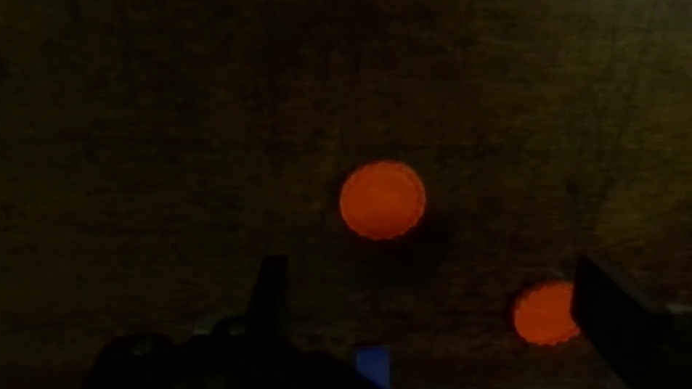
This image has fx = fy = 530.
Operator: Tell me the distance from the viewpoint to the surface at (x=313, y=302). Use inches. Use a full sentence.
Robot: The camera sees the surface at (x=313, y=302) at a depth of 8.8in.
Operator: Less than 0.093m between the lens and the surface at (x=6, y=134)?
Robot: no
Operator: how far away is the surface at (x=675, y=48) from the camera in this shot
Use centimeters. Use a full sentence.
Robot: In camera coordinates, the surface at (x=675, y=48) has a depth of 18.0cm.
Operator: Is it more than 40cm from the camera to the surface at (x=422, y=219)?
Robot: no
